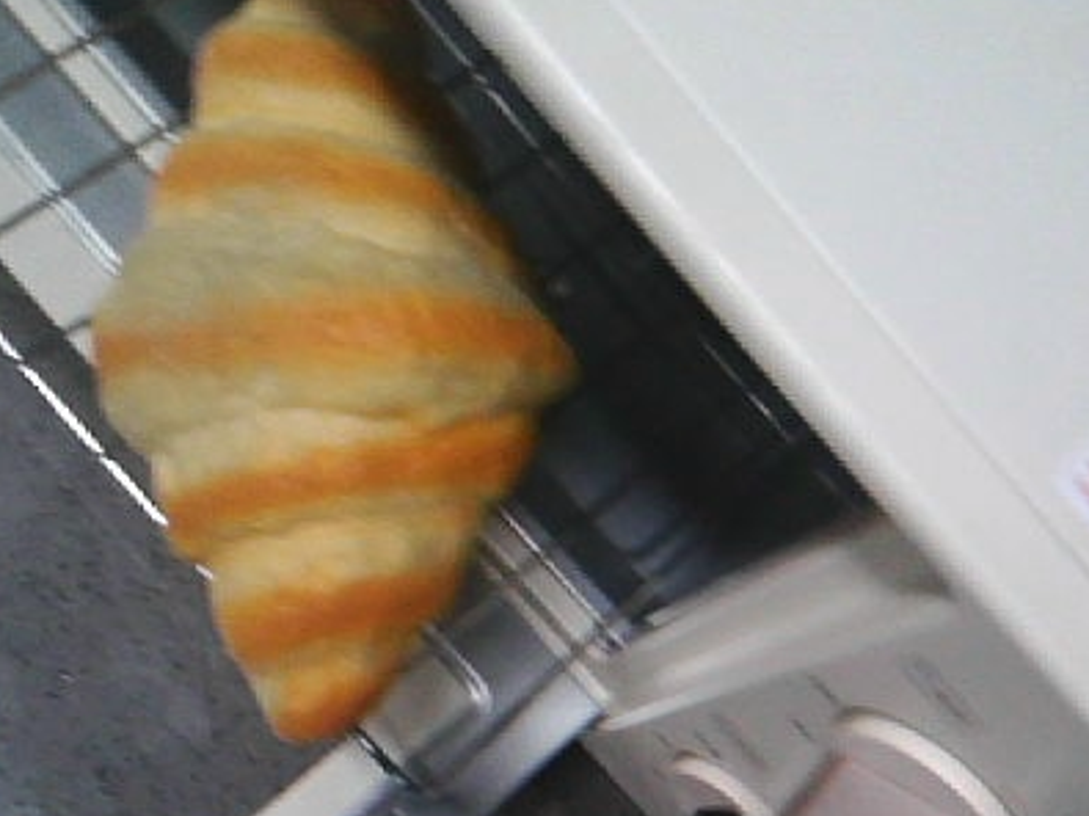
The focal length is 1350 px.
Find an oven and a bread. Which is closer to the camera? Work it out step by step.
Oven: at (1026, 514), depth ≈ 16.5 cm
Bread: at (329, 357), depth ≈ 22.2 cm
Depths: 16.5 < 22.2
Closer to the camera: oven
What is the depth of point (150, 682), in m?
0.31
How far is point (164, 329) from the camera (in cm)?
22.7
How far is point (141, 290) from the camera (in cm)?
23.2
